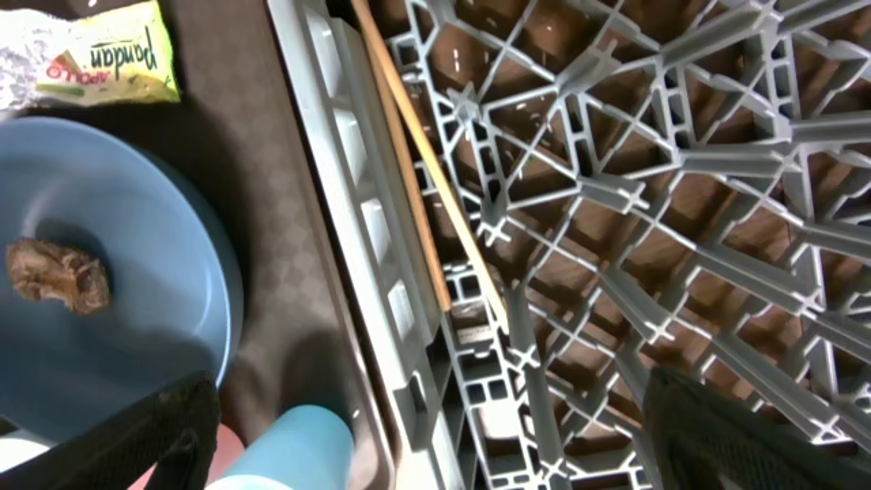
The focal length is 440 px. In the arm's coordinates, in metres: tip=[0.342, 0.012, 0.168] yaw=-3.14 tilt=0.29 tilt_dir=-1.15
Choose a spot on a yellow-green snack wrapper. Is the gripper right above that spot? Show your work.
Yellow-green snack wrapper: pixel (110, 67)
Going straight down, the gripper lands at: (465, 259)
Offset right in the image ≈ -0.219 m
Offset up in the image ≈ 0.109 m
Image right, in the arm's axes = (cos(yaw), sin(yaw)) = (cos(-3.14), sin(-3.14)) = (-1.000, -0.002)
Image up, in the arm's axes = (-sin(yaw), cos(yaw)) = (0.002, -1.000)
Move = offset right · image right + offset up · image up = -0.219 · (-1.000, -0.002) + 0.109 · (0.002, -1.000) = (0.219, -0.109) m
New position = tip + move = (0.342, 0.012) + (0.219, -0.109) = (0.561, -0.097) m
Distance to move = √(0.219² + (-0.109)²) = 0.245 m
Lined up (within 0.02 m)? 0.245 ≥ 0.02, so no
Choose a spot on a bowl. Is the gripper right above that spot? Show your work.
Bowl: pixel (95, 198)
Going straight down, the gripper lands at: (465, 259)
Offset right in the image ≈ -0.243 m
Offset up in the image ≈ 0.029 m
Image right, in the arm's axes = (cos(yaw), sin(yaw)) = (cos(-3.14), sin(-3.14)) = (-1.000, -0.002)
Image up, in the arm's axes = (-sin(yaw), cos(yaw)) = (0.002, -1.000)
Move = offset right · image right + offset up · image up = -0.243 · (-1.000, -0.002) + 0.029 · (0.002, -1.000) = (0.243, -0.029) m
New position = tip + move = (0.342, 0.012) + (0.243, -0.029) = (0.585, -0.017) m
Distance to move = √(0.243² + (-0.029)²) = 0.245 m
Lined up (within 0.02 m)? 0.245 ≥ 0.02, so no
